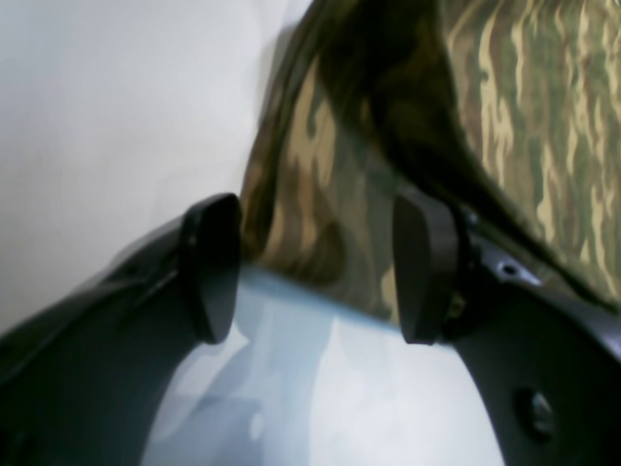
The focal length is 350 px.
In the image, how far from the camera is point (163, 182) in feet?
0.374

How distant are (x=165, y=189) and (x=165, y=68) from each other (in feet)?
0.136

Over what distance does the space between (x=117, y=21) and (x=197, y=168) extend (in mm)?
52

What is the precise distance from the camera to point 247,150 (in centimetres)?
13.0

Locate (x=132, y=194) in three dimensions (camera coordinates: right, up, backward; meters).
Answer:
(-0.054, 0.012, -0.109)

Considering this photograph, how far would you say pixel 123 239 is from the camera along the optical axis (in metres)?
0.106

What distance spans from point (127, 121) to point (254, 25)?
2.50 inches

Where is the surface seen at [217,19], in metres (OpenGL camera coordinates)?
(-0.034, 0.079, -0.131)

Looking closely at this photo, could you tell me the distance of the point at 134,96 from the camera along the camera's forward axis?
0.114 meters

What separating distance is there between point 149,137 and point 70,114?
0.070 ft

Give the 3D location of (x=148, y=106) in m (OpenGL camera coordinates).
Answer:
(-0.052, 0.041, -0.115)

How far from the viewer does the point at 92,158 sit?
0.346ft

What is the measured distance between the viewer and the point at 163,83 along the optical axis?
0.119m

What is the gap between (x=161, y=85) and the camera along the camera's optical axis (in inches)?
4.66

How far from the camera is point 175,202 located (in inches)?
4.52

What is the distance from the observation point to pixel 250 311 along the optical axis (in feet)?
0.406
